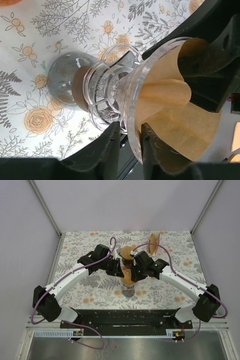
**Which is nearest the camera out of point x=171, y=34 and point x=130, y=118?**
Point x=130, y=118 is closest.

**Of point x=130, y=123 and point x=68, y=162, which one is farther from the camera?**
It would be point x=130, y=123.

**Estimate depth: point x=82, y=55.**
It's 322 mm away.

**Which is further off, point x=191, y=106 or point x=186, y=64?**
I think point x=191, y=106.

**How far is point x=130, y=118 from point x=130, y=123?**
Around 4 mm, point to point.

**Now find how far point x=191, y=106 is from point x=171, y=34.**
~65 mm

